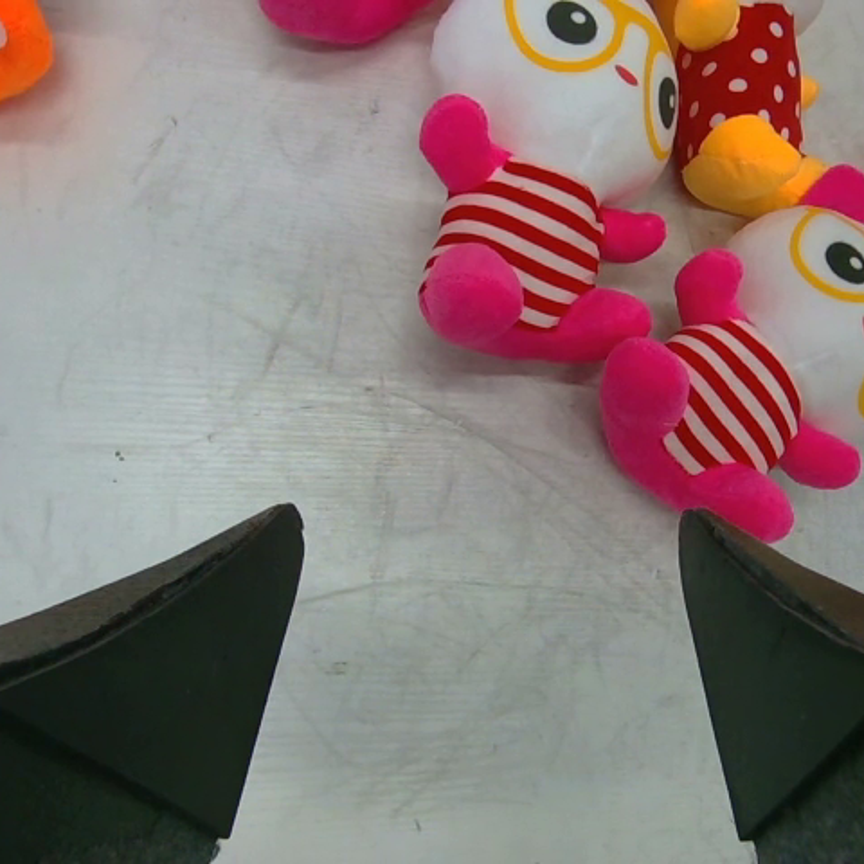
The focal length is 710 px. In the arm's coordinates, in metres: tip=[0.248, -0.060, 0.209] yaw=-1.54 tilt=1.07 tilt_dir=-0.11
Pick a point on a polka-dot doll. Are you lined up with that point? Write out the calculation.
Polka-dot doll: at (746, 90)
Where the gripper would land, going straight down: (408, 541)
Offset right in the image ≈ 0.141 m
Offset up in the image ≈ 0.209 m
Image right, in the arm's axes = (cos(yaw), sin(yaw)) = (cos(-1.54), sin(-1.54)) = (0.031, -1.000)
Image up, in the arm's axes = (-sin(yaw), cos(yaw)) = (1.000, 0.031)
Move = offset right * image right + offset up * image up = 0.141 * (0.031, -1.000) + 0.209 * (1.000, 0.031) = (0.213, -0.135) m
Target = tip + move = (0.248, -0.060) + (0.213, -0.135) = (0.461, -0.195) m
Distance to move = sqrt(0.213^2 + (-0.135)^2) = 0.252 m
Lined up (within 0.02 m)? 0.252 >= 0.02, so no
